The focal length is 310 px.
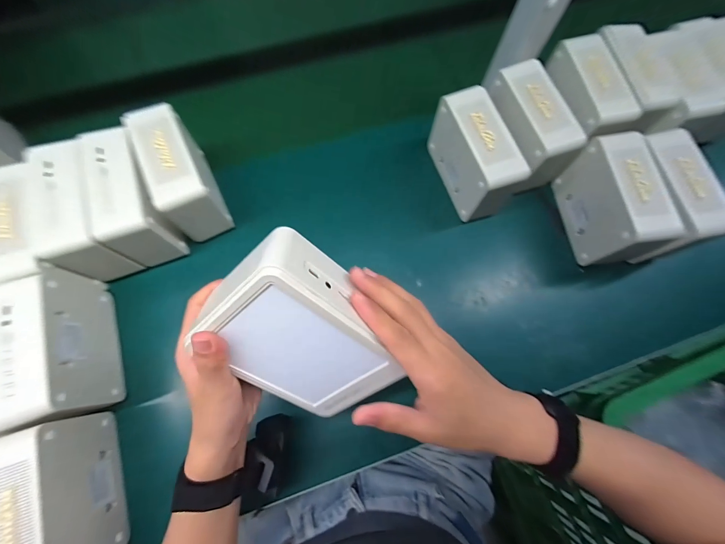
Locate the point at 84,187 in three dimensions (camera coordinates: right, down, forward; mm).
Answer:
(-302, -92, 341)

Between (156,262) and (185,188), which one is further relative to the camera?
(156,262)

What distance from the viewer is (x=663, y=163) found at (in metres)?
0.356

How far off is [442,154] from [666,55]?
29.6cm

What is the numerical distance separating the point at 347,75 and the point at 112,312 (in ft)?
1.971

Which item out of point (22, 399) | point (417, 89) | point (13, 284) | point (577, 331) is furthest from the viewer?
point (417, 89)

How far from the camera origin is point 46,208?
1.086 ft

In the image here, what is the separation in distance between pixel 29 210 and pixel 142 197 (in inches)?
4.36

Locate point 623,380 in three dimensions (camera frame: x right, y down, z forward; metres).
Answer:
(0.335, 0.139, 0.405)

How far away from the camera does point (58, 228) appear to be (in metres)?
0.326

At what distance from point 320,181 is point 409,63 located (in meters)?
0.313

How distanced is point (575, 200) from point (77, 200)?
1.970ft

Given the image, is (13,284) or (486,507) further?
(486,507)

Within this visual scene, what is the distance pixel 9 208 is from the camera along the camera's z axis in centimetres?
33.3

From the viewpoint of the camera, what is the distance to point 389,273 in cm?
53.4

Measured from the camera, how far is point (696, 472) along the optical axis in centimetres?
25.3

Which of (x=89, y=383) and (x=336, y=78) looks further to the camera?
(x=336, y=78)

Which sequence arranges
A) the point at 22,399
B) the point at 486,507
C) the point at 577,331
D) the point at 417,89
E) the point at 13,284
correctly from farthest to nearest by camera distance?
the point at 417,89 → the point at 486,507 → the point at 577,331 → the point at 13,284 → the point at 22,399

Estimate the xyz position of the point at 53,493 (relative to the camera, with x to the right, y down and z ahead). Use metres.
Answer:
(-0.271, 0.194, 0.276)

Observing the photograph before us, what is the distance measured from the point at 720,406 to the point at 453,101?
769 millimetres

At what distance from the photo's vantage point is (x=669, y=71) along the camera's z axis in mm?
392

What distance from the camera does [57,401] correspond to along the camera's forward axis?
29.1 centimetres

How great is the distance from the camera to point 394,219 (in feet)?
1.741
